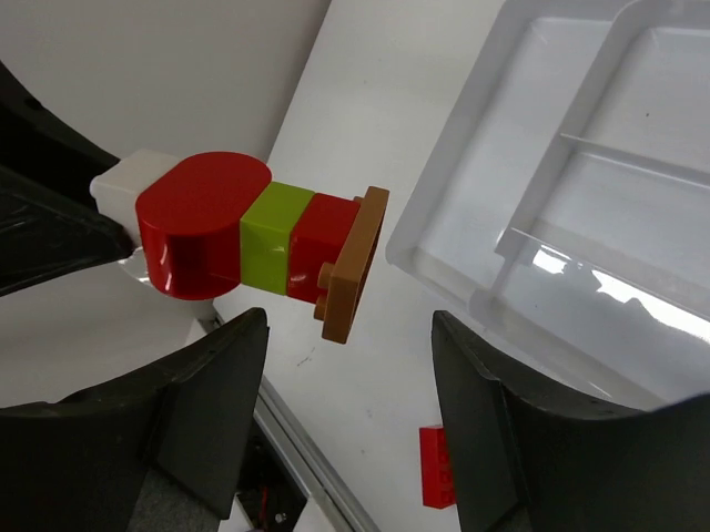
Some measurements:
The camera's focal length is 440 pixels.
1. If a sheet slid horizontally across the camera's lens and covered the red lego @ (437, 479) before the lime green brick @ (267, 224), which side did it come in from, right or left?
Right.
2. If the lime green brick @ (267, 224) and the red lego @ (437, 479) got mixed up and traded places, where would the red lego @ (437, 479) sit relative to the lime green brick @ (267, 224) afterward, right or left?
Left.
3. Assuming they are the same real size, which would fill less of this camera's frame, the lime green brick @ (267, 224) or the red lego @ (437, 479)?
The red lego.
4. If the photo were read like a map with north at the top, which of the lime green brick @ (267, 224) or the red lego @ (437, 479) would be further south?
The red lego.
